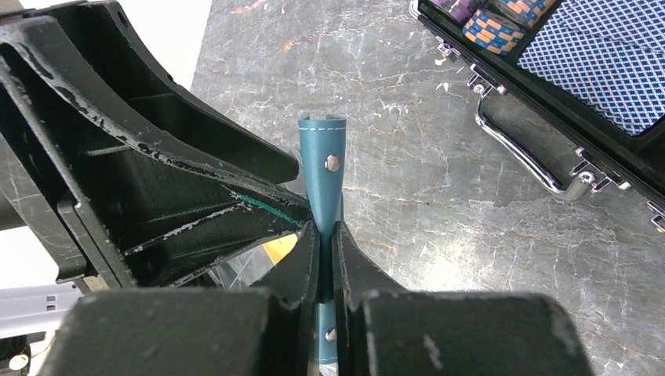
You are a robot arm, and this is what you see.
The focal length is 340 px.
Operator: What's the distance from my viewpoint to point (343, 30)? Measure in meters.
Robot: Approximately 0.391 m
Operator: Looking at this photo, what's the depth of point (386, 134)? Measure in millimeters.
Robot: Approximately 342 mm
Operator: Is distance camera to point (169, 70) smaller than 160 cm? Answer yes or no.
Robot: Yes
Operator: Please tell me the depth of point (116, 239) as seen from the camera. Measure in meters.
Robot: Approximately 0.125 m
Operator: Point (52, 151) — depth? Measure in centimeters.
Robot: Approximately 10.2 cm
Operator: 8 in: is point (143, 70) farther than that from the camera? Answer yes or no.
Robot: No
